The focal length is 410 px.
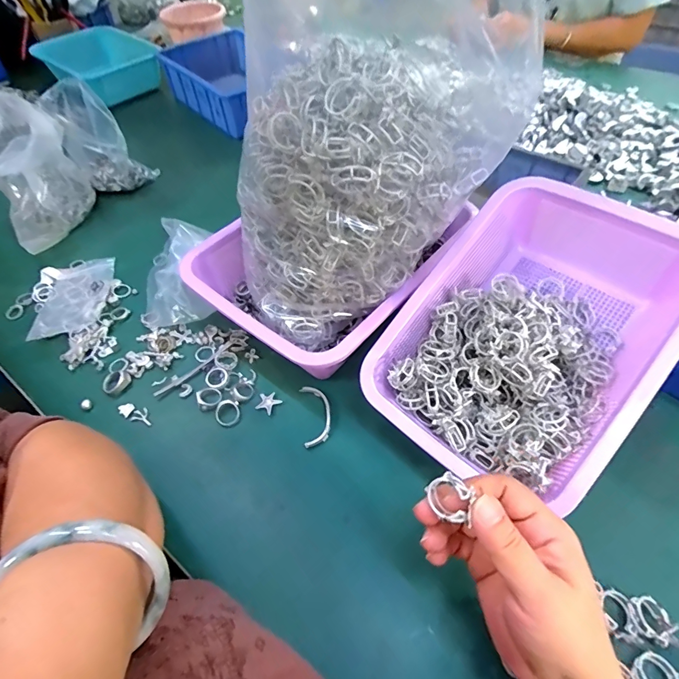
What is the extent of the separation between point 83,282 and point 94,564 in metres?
0.446

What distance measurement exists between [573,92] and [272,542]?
78.8 cm

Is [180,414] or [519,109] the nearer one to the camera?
[180,414]

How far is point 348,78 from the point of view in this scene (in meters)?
0.266

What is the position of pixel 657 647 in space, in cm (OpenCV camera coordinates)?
(21.8, 21.1, 27.8)

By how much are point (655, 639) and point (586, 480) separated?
115 millimetres

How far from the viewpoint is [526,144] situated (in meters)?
0.663

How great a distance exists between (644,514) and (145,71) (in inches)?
42.94

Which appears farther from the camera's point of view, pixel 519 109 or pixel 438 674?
pixel 519 109

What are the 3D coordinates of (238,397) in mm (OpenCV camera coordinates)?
(-103, 59, 412)

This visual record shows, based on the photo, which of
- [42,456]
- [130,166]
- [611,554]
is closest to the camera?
[42,456]

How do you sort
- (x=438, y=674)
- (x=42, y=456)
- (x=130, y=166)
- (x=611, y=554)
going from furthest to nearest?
(x=130, y=166)
(x=611, y=554)
(x=438, y=674)
(x=42, y=456)

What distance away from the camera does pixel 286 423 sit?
0.400 m

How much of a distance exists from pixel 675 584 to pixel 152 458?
0.453m

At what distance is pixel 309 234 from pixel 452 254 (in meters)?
0.144

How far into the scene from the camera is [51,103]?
1.868ft

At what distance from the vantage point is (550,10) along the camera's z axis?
927 millimetres

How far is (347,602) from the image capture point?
0.999ft

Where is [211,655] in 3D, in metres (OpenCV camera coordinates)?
(-0.066, 0.163, 0.209)

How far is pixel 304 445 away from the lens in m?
0.381

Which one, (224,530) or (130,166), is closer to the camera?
(224,530)

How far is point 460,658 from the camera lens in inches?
11.04

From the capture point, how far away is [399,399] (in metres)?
0.360
